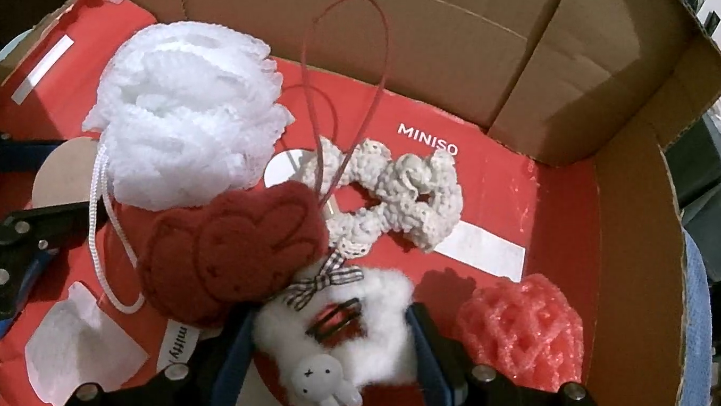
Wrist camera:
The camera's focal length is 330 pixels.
Operator: Say the depth of the red plush seen at 239,248.
[1] 10.3 cm
[2] 6.5 cm
Robot: 1
Operator: What's the minimum gripper opening that fits around the red plush seen at 239,248?
[1] 3.7 cm
[2] 11.4 cm
[3] 6.5 cm
[4] 2.1 cm
Robot: 1
Operator: How far is the cardboard box seen at 528,22 from where the picture was taken?
[1] 18.0 cm
[2] 10.5 cm
[3] 31.0 cm
Robot: 2
